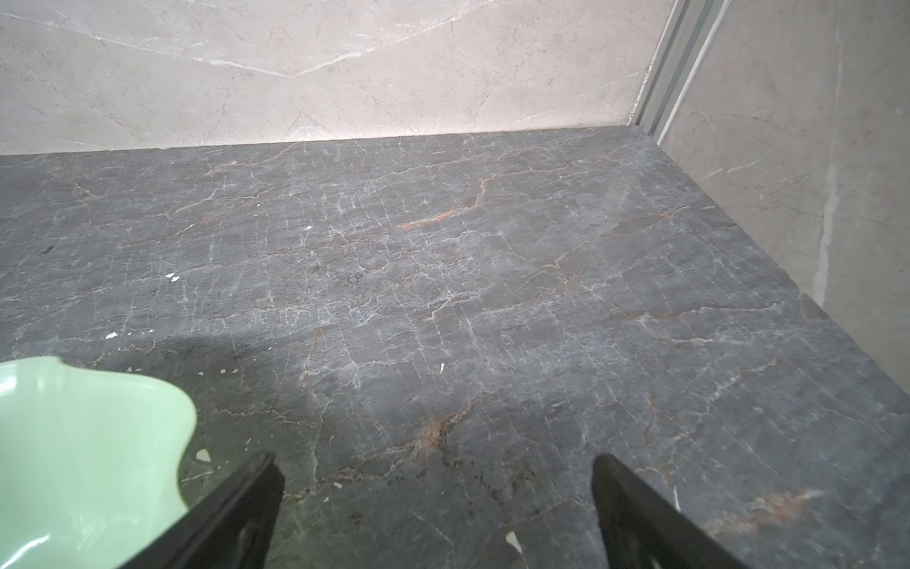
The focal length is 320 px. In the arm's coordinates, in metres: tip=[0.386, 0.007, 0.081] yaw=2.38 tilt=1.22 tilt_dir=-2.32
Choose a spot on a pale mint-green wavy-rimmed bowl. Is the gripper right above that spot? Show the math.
Pale mint-green wavy-rimmed bowl: at (96, 431)
Going straight down, the gripper lands at: (439, 516)
Error right in the picture: about -0.141 m
Error up in the picture: about 0.022 m
Picture right, in the arm's axes = (cos(yaw), sin(yaw)) = (cos(2.38), sin(2.38)) = (-0.724, 0.690)
Picture up, in the arm's axes = (-sin(yaw), cos(yaw)) = (-0.690, -0.724)
Move = error right * picture right + error up * picture up = -0.141 * (-0.724, 0.690) + 0.022 * (-0.690, -0.724) = (0.087, -0.113) m
New position = tip + move = (0.386, 0.007) + (0.087, -0.113) = (0.473, -0.106) m
Length of the move = sqrt(0.087^2 + (-0.113)^2) = 0.143 m
Lined up (within 0.02 m)? 0.143 >= 0.02, so no
